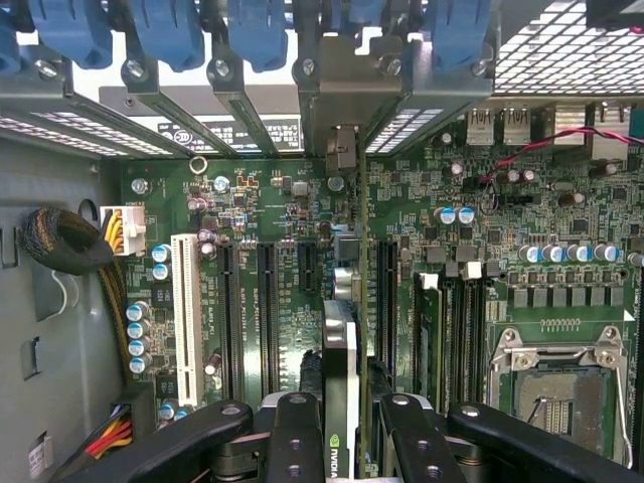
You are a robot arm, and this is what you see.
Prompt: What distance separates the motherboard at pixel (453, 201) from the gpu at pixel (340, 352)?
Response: ~4.5 inches

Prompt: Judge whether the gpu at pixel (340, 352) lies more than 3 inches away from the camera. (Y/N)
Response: Y

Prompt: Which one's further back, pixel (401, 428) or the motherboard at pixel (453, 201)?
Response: The motherboard at pixel (453, 201)

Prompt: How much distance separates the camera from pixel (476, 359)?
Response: ~8.2 inches

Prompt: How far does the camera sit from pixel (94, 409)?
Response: ~7.3 inches

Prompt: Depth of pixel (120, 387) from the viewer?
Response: ~8.2 inches

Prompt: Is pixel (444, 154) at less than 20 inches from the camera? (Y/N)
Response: Y

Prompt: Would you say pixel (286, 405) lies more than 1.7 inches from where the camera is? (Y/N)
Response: Y

